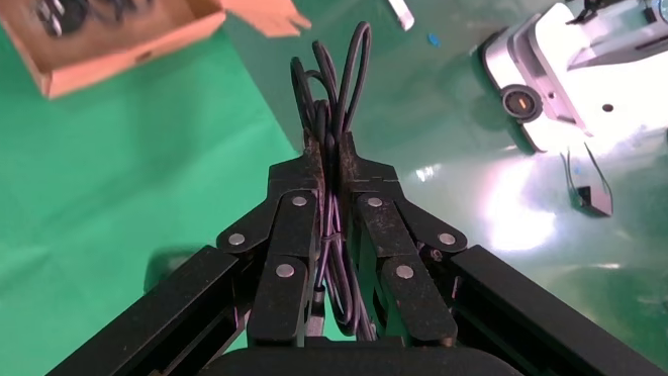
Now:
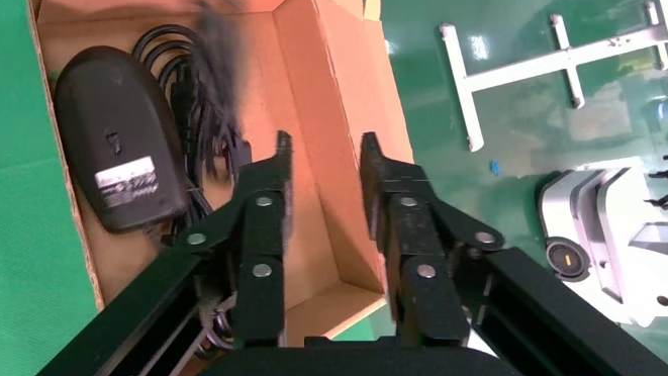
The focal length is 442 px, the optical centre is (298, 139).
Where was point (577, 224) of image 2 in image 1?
[519, 67]
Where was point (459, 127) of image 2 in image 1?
[387, 12]
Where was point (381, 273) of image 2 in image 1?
[218, 1]
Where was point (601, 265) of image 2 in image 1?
[550, 96]
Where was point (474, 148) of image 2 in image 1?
[407, 26]
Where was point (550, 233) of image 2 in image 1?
[501, 86]
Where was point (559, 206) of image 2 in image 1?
[501, 58]
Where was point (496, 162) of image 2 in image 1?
[433, 34]
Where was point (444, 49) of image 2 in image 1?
out of view
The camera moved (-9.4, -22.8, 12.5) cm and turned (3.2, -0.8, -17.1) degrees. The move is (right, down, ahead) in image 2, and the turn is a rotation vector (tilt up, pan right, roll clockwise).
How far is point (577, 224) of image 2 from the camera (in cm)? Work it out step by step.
Match in image 1: (519, 67)
Lens distortion: small
Without the rotation = (519, 67) rotated by (-3.2, 0.8, 17.1) degrees = (534, 160)
Disparity in y = 160 - 224 = -64 px
Pixels from centre = 160 - 139 = 21 px
Depth = (focal length * move down - pixels from centre * move ahead) / disparity = (442 * (-22.8) - 21 * 12.5) / (-64) = (-10077.6 - 262.5) / (-64) = -10340.1 / (-64) = 161.6 cm
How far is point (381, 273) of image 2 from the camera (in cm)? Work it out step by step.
Match in image 1: (218, 1)
Lens distortion: small
Without the rotation = (218, 1) rotated by (-3.2, 0.8, 17.1) degrees = (265, 11)
Disparity in y = 11 - 273 = -262 px
Pixels from centre = 11 - 139 = -128 px
Depth = (focal length * move down - pixels from centre * move ahead) / disparity = (442 * (-22.8) - (-128) * 12.5) / (-262) = (-10077.6 - (-1600)) / (-262) = -8477.6 / (-262) = 32.4 cm
